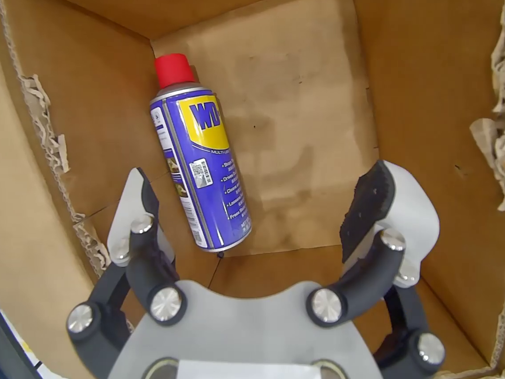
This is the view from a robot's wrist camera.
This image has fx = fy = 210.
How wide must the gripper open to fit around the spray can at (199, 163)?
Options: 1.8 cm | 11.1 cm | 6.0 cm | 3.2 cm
6.0 cm
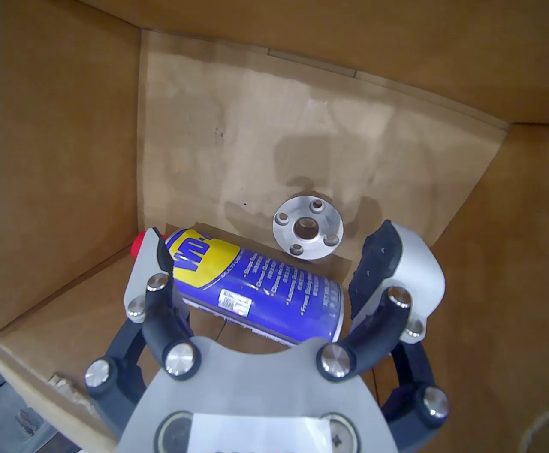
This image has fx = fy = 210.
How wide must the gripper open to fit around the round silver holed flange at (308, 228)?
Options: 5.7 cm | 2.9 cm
5.7 cm
